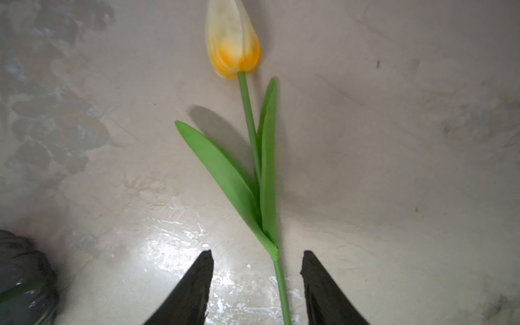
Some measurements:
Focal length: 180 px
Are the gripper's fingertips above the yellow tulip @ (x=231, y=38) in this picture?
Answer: No.
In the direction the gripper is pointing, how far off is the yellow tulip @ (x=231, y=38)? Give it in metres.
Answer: Estimated 0.061 metres.
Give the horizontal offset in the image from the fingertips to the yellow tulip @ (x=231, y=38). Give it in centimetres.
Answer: My estimate is 1.3 centimetres left.
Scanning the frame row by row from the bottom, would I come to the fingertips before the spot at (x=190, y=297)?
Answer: No.
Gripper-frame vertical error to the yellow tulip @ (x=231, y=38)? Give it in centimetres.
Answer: Move 9.8 centimetres up.
